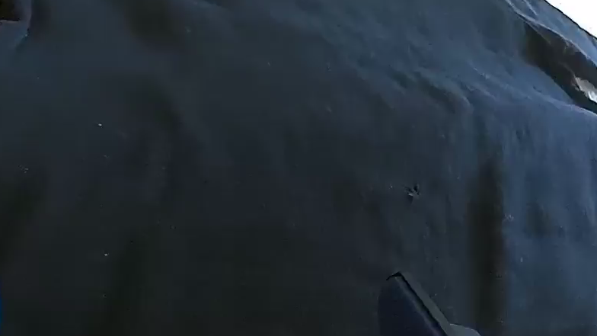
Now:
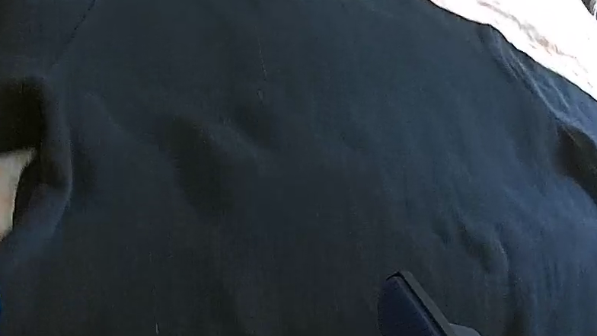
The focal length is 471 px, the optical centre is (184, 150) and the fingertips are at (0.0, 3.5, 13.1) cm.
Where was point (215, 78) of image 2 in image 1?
out of view
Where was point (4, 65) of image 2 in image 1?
out of view
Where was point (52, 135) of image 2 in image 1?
out of view
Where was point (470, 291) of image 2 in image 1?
[434, 127]
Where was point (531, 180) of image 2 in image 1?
[498, 61]
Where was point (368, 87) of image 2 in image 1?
out of view
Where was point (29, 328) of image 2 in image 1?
out of view
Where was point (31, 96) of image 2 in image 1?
out of view
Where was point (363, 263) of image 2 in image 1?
[317, 92]
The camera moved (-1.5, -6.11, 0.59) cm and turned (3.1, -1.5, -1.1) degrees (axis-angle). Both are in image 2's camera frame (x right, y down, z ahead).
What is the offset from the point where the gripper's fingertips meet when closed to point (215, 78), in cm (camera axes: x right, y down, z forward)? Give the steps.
In image 1: out of view, so can't triangulate
Depth by eye: about 26.2 cm
Right of the camera = (x - centre x) * depth / focal length = (215 - 184) * 26.2 / 471 = 1.7 cm
Down from the camera = (y - centre y) * depth / focal length = (78 - 150) * 26.2 / 471 = -4.0 cm
From the fingertips = (right, down, depth) - fingertips = (1.7, -4.0, 26.2) - (0.0, 3.5, 13.1) = (1.7, -7.5, 13.1) cm
Is that point where the fingertips would close? no
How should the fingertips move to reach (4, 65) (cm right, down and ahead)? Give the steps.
In image 1: out of view, so can't triangulate
Depth by eye: about 23.4 cm
Right of the camera: about -9.6 cm
Down from the camera: about -4.5 cm
From the fingertips = (right, down, depth) - fingertips = (-9.6, -4.5, 23.4) - (0.0, 3.5, 13.1) = (-9.6, -8.0, 10.3) cm
Is that point where the fingertips would close? no
